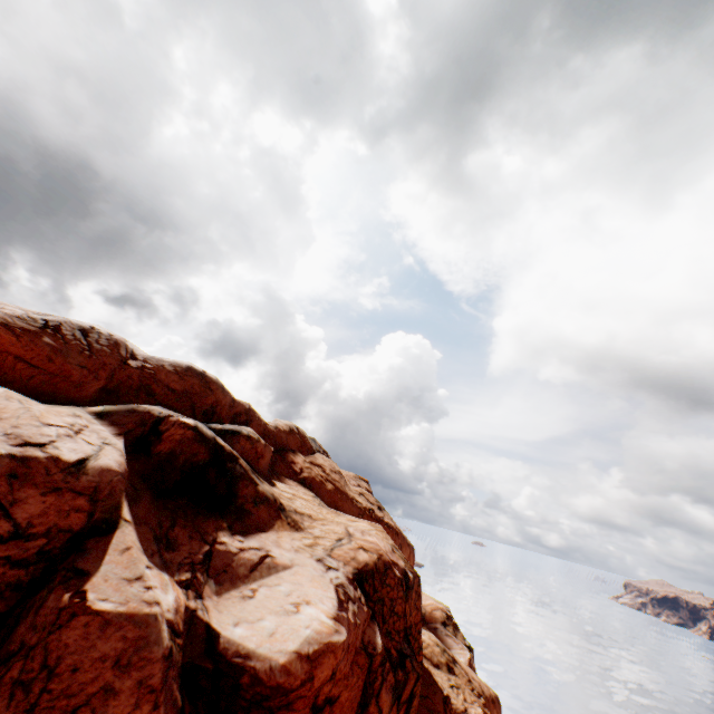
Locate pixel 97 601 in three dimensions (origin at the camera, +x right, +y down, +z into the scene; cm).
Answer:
(-771, 728, 1062)

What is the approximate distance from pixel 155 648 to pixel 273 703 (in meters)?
4.07

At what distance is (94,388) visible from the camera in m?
21.4

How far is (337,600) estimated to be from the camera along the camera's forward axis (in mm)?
15273

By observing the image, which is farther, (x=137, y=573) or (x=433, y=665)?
(x=433, y=665)

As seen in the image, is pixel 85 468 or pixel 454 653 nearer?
pixel 85 468

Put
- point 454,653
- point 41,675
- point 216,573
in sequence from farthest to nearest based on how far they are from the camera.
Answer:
point 454,653 → point 216,573 → point 41,675

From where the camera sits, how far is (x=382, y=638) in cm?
1669

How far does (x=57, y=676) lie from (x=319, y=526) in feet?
46.1

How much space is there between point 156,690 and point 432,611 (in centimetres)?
4046

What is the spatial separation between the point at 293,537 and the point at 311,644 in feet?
24.2

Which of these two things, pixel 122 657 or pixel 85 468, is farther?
pixel 85 468

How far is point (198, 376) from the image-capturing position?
26.1m

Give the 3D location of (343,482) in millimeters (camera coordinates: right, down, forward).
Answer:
(-1405, 12645, 35969)

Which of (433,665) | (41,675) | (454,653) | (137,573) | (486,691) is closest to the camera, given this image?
(41,675)

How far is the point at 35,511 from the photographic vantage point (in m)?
11.9

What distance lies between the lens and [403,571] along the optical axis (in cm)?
2089

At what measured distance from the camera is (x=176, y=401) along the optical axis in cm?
2436

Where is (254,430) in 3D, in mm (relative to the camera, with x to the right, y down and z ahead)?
(-8493, 6080, 29703)

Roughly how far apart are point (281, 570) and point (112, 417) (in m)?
11.6

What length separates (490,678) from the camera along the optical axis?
65.2 meters

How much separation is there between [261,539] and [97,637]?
8.41m

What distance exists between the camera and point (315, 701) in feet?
40.0
